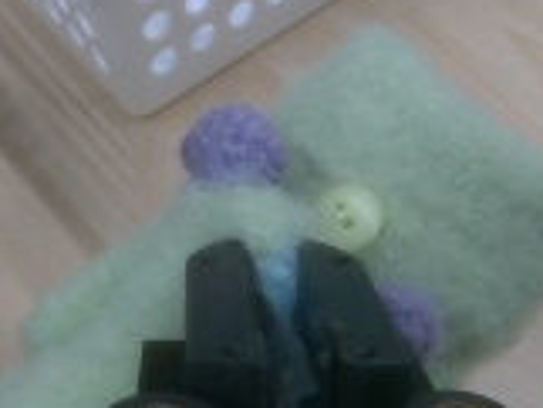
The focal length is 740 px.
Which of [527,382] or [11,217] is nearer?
[527,382]

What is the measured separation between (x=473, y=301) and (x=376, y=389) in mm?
38

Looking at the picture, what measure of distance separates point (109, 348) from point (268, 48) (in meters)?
0.179

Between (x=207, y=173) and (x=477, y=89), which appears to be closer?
(x=207, y=173)

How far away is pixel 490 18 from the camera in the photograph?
0.858 feet

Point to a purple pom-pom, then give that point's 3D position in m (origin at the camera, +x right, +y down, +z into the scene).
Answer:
(234, 146), at (-0.006, -0.008, 0.109)

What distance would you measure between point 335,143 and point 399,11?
0.161 meters

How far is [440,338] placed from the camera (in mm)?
108

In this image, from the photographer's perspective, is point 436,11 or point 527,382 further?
point 436,11

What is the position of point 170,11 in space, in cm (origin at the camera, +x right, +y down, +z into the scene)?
(-3.0, -5.5, 21.3)

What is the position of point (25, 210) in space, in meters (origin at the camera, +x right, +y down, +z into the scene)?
(-0.078, 0.002, 0.227)

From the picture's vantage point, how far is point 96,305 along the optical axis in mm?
108

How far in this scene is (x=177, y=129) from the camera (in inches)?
9.51

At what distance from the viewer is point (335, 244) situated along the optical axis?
4.40 inches

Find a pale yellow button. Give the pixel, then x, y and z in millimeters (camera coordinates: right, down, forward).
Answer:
[352,210], at (12, 1, 112)

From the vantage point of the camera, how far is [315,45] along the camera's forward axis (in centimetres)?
25.8

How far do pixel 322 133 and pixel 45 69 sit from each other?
0.557 feet

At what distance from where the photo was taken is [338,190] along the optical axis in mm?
114

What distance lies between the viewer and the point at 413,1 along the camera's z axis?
267 mm
